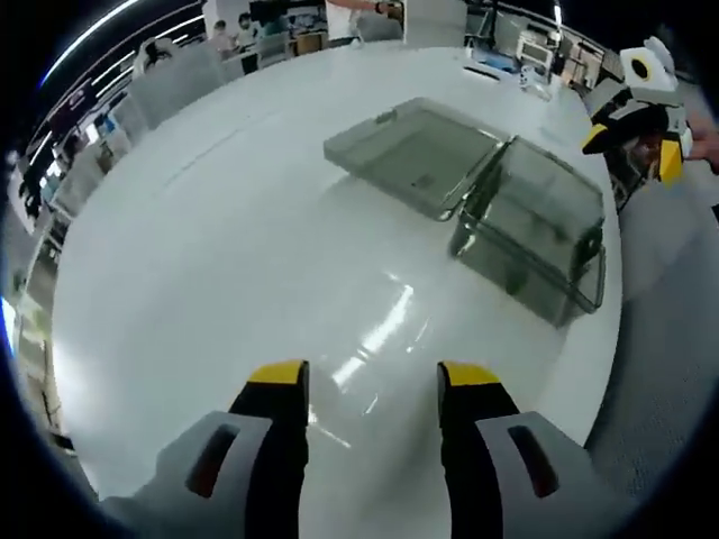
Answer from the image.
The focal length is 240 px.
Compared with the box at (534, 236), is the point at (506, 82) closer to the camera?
no

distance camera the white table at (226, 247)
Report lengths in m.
0.186 metres

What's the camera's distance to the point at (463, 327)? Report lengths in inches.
5.7 inches

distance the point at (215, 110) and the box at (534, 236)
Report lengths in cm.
69.1 centimetres

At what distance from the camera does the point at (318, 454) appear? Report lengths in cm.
10.6 centimetres

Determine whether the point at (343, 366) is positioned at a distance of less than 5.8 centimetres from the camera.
no

